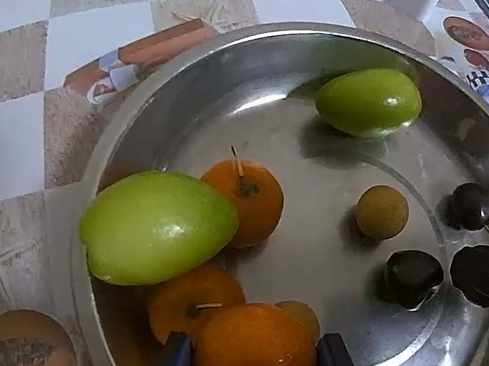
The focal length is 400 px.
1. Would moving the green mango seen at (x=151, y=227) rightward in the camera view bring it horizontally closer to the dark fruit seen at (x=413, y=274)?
yes
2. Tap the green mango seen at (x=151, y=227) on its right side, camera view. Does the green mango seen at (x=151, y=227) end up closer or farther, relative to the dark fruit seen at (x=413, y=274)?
farther
